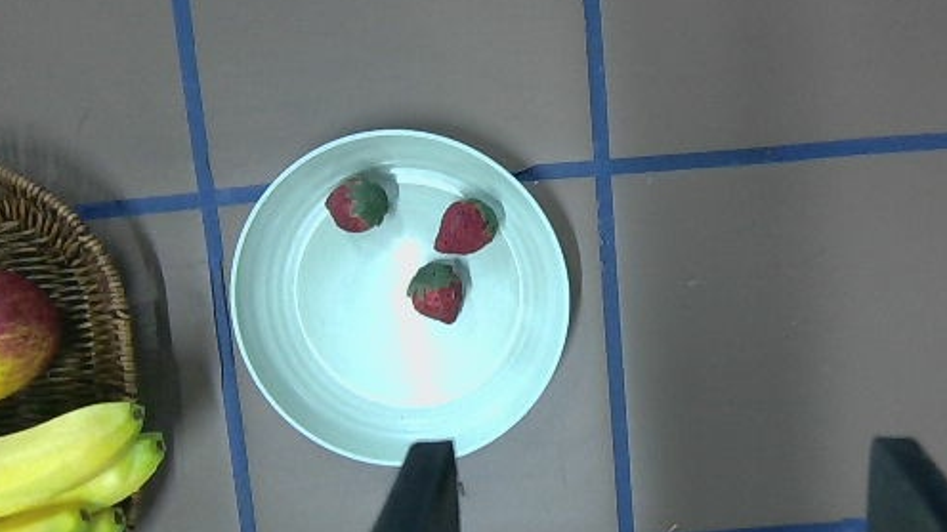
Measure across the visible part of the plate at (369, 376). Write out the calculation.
True size ≈ 19.8 cm
Opposite edges: (234, 320), (567, 271)
Size in pixels = sqrt((567 - 234)^2 + (320 - 271)^2) = 337 px
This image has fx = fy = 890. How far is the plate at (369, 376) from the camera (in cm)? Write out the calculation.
Distance = focal length * true size / size in pixels = 890 * 19.8 / 337 = 52.3 cm
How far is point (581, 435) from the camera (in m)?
0.561
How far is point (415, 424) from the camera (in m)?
0.548
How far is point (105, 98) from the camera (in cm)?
53.2
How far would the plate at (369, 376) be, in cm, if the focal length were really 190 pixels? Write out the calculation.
Distance = focal length * true size / size in pixels = 190 * 19.8 / 337 = 11.2 cm
